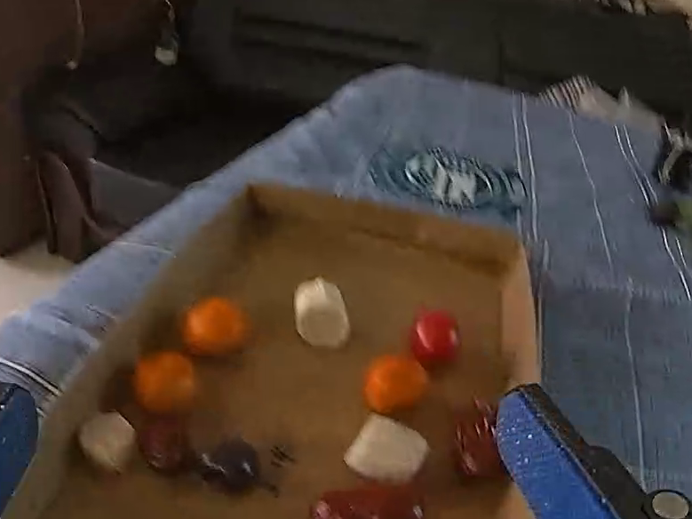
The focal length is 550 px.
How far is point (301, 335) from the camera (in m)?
0.301
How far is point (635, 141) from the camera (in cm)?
61.9
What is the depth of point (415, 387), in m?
0.255
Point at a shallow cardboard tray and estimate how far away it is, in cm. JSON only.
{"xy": [518, 330], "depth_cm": 29.0}
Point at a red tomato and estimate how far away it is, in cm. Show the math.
Location: (436, 337)
Opposite edges: (434, 310), (434, 371)
Size in pixels = 371 − 310 = 61 px
Real size ≈ 3.4 cm
Distance = focal length × real size ÷ size in pixels = 550 × 3.4 ÷ 61 = 30.7 cm
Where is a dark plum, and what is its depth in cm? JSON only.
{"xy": [227, 465], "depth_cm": 21.9}
